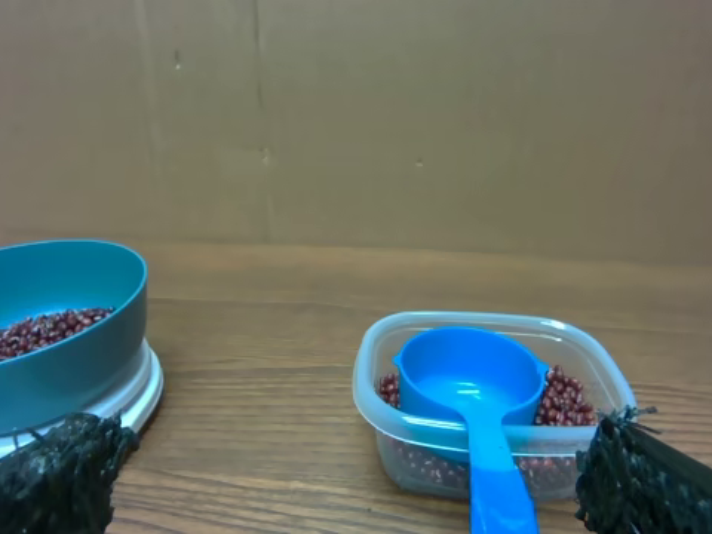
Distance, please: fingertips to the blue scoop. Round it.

About 25 centimetres.

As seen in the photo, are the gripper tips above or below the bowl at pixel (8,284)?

In the photo, the gripper tips are below the bowl at pixel (8,284).

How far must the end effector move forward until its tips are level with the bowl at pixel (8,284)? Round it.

26 centimetres from the fingertips.

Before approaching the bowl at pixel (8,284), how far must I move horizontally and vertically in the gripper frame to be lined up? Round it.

Shift 27 centimetres left and 10 centimetres down.

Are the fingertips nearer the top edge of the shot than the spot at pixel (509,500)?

Yes.

